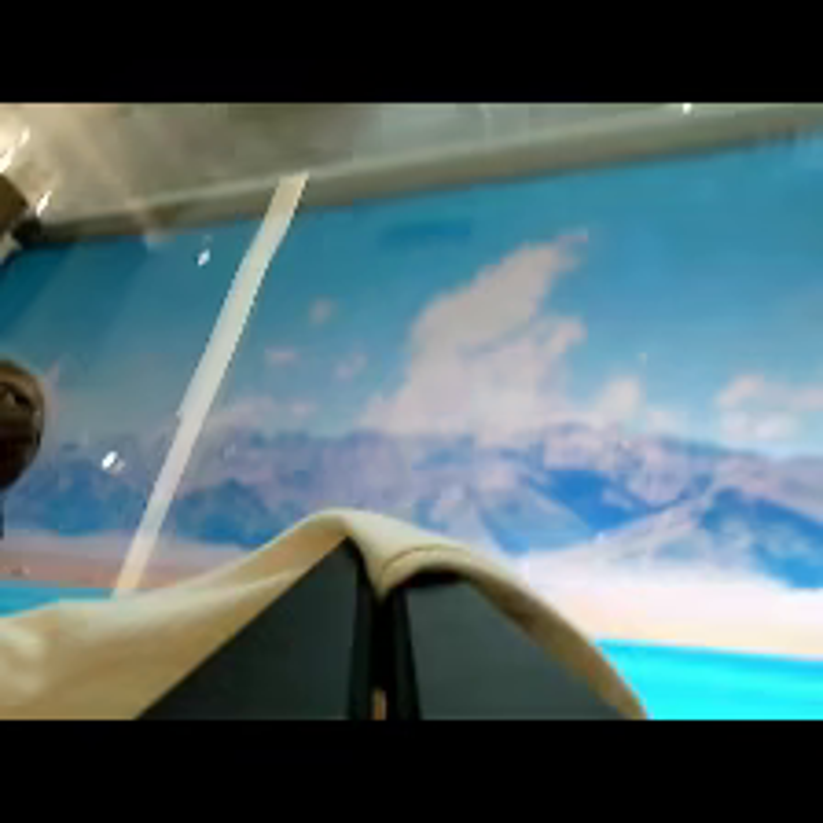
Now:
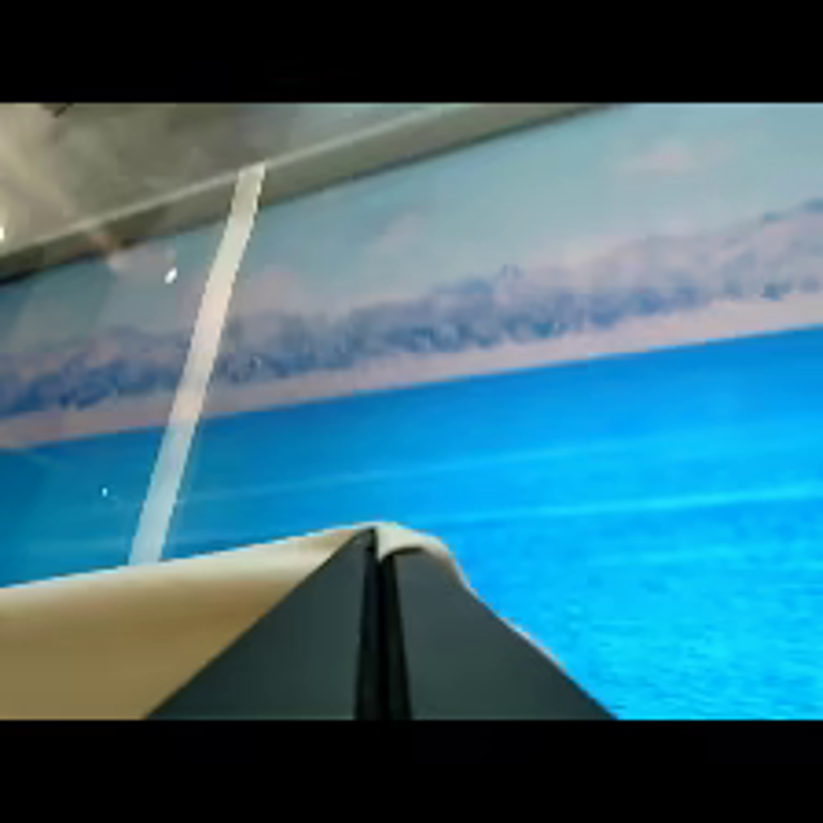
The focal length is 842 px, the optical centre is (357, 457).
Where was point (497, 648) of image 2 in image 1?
on the gripper
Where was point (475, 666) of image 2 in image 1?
on the gripper
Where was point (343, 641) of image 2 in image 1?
on the gripper
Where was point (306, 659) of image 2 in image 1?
on the gripper
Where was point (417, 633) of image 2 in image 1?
on the gripper
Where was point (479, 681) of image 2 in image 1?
on the gripper
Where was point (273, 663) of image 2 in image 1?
on the gripper
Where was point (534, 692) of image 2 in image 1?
on the gripper
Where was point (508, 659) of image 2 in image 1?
on the gripper
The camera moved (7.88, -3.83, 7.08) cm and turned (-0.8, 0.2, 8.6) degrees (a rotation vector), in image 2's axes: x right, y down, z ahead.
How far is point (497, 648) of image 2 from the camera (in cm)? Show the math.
Same point in image 1: it moves with the camera, so can't triangulate
Depth ≈ 11.4 cm
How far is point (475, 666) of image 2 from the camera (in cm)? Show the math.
Same point in image 1: it moves with the camera, so can't triangulate
Depth ≈ 10.9 cm
